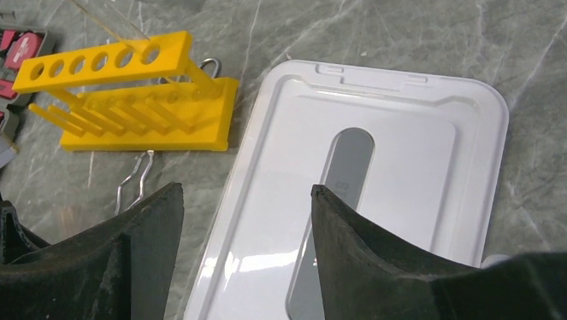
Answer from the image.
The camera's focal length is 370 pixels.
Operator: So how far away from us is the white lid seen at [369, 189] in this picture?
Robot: Measured from the camera, the white lid seen at [369, 189] is 30.9cm away.
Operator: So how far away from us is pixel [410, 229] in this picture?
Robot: Measured from the camera, pixel [410, 229] is 29.0cm away.
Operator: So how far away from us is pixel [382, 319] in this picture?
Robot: Measured from the camera, pixel [382, 319] is 6.3cm away.
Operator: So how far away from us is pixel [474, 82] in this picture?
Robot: Measured from the camera, pixel [474, 82] is 30.5cm away.
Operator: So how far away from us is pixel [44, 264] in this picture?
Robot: Measured from the camera, pixel [44, 264] is 6.5cm away.
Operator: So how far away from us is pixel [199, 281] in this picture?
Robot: Measured from the camera, pixel [199, 281] is 33.8cm away.
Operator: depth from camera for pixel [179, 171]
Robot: The camera depth at pixel [179, 171] is 39.4cm.
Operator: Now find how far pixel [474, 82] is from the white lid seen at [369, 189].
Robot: The white lid seen at [369, 189] and pixel [474, 82] sit about 12.0cm from each other.
